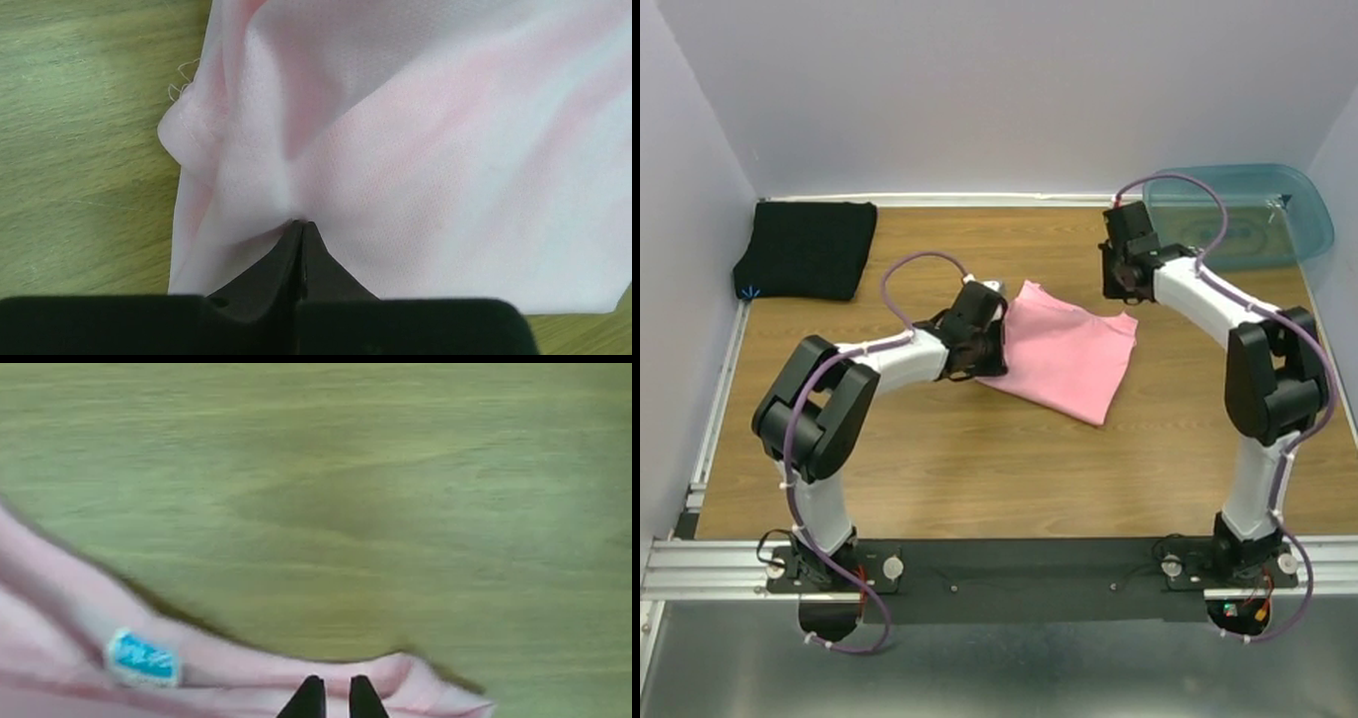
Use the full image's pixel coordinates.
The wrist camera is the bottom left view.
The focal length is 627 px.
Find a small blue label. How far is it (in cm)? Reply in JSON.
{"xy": [143, 657], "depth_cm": 21.1}
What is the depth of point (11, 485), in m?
0.21
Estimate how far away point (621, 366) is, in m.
0.20
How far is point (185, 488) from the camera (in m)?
0.21
